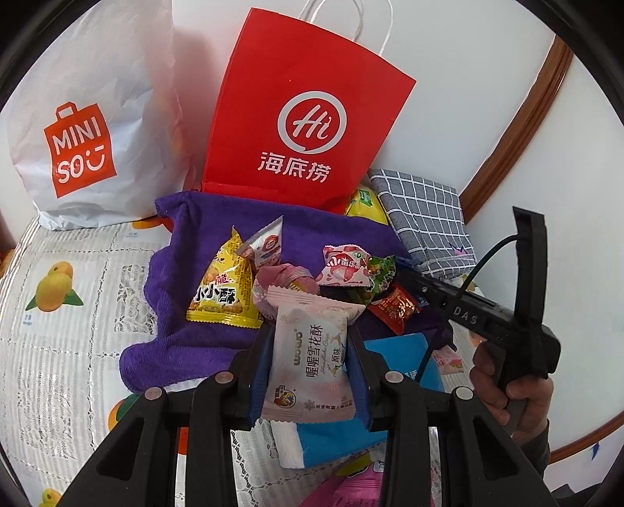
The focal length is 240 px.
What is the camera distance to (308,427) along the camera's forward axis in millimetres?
127

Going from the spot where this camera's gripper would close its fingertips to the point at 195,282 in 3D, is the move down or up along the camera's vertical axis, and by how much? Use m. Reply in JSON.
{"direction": "up", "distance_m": 0.023}

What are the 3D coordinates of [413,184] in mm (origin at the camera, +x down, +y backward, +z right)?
(-187, -460, 228)

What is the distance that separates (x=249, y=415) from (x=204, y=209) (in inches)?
10.63

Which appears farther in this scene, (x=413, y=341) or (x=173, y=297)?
(x=413, y=341)

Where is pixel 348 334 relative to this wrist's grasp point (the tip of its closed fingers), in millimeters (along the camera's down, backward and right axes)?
(-5, 23, 19)

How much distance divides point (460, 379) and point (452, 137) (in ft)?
1.683

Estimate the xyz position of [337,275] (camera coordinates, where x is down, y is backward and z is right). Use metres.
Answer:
(0.006, -0.281, 0.036)

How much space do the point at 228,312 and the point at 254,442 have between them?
11.6 cm

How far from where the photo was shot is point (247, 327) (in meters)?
0.214

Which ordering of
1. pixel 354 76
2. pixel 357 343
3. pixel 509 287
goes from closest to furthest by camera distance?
pixel 357 343, pixel 354 76, pixel 509 287

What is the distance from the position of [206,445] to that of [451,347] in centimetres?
34.2

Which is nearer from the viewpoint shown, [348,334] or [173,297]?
[348,334]

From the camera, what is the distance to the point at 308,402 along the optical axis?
91 millimetres

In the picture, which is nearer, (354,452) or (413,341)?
(354,452)

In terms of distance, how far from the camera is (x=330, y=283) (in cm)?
27.9

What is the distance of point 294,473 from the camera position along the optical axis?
0.142 m

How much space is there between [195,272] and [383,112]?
29.9 centimetres

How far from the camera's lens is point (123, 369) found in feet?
0.419

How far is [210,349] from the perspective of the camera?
159 mm

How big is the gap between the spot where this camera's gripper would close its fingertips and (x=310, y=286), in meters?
0.067

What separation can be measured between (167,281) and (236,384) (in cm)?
14.5

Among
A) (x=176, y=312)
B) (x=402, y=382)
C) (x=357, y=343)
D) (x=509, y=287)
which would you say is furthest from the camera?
(x=509, y=287)

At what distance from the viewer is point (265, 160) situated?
271 millimetres

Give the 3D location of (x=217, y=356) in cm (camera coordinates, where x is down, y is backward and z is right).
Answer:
(6.2, -15.9, -6.6)

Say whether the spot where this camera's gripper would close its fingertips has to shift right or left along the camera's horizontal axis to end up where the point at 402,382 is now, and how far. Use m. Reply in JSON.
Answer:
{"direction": "right", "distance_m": 0.032}

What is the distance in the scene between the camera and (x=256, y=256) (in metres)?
0.168
